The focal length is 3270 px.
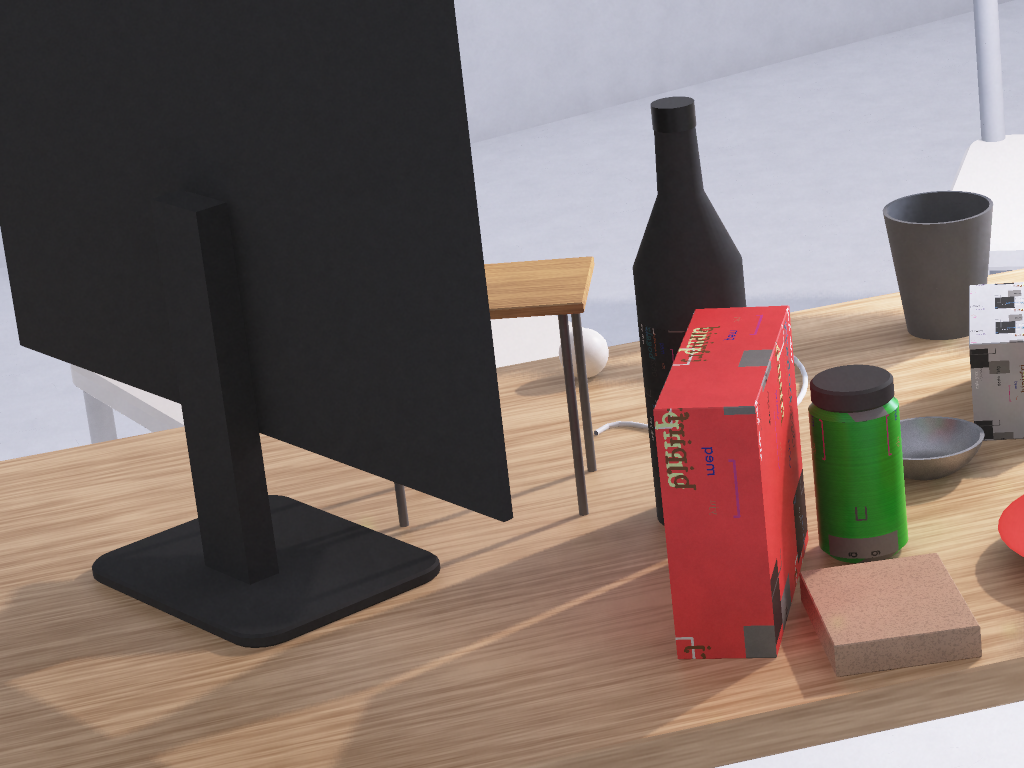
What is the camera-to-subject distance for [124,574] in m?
2.303

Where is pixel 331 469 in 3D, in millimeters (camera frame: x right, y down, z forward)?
(-137, 65, 2482)

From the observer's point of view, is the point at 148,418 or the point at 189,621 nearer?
the point at 189,621

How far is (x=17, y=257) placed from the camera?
2.442 meters

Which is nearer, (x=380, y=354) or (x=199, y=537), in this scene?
(x=380, y=354)

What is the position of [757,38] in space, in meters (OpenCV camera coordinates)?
(0.453, -0.637, 6.038)

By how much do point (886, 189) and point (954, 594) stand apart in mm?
3208

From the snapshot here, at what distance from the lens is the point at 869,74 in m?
5.927

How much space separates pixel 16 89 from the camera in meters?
2.366

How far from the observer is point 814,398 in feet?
7.163

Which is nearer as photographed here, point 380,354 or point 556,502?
point 380,354

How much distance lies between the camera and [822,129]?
562.0 cm

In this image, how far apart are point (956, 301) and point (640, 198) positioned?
277.3 cm

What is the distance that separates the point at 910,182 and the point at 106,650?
3.241 m

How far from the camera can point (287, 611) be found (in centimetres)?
221.0

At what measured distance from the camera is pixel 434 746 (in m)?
2.015

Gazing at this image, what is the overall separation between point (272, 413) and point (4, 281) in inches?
123.93

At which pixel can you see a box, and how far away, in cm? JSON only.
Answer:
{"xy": [889, 615], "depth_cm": 207.2}
